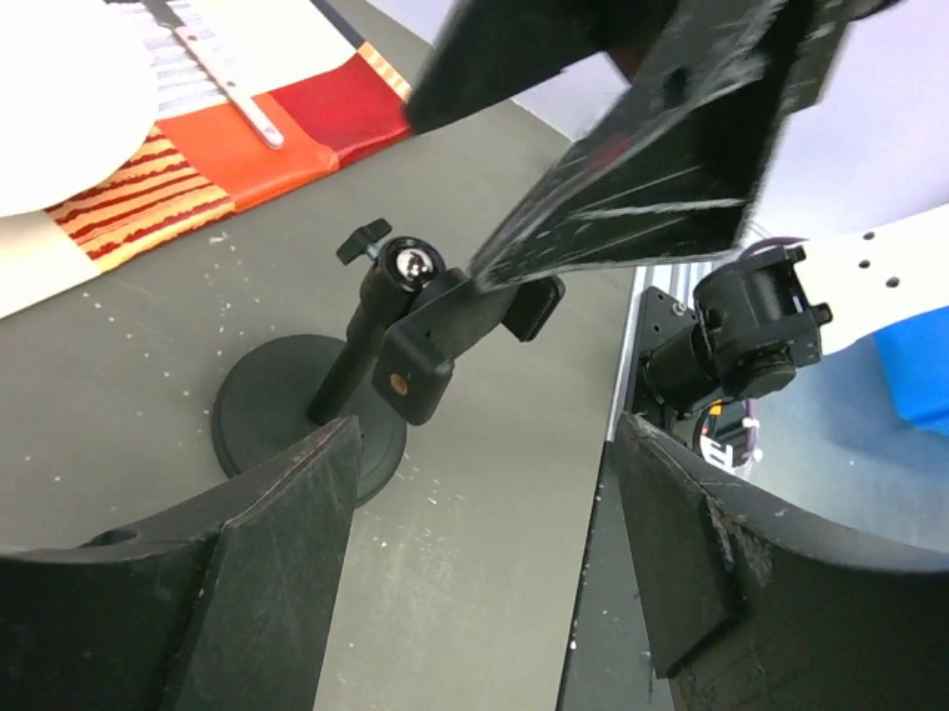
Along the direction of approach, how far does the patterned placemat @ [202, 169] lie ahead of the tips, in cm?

26.0 centimetres forward.

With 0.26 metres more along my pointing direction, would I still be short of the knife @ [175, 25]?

yes

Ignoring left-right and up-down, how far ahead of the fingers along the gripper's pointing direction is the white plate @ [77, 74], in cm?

That'd be 27.0 centimetres.

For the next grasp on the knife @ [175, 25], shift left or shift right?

The answer is left.

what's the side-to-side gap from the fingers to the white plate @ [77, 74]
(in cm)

Best guess: 24.9 centimetres left.

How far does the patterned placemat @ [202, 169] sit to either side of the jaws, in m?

0.190 metres left, more or less.

